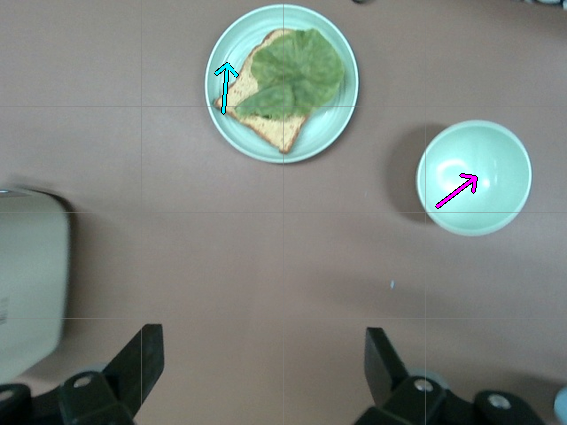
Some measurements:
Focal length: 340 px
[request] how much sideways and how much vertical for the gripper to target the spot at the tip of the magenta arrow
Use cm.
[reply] right: 25.8 centimetres, up: 8.8 centimetres
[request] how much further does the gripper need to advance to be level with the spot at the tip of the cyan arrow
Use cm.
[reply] approximately 31.4 centimetres
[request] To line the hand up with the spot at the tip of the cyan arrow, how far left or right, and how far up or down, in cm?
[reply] left: 6.9 centimetres, up: 23.9 centimetres
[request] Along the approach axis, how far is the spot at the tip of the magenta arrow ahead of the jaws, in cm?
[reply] approximately 29.3 centimetres
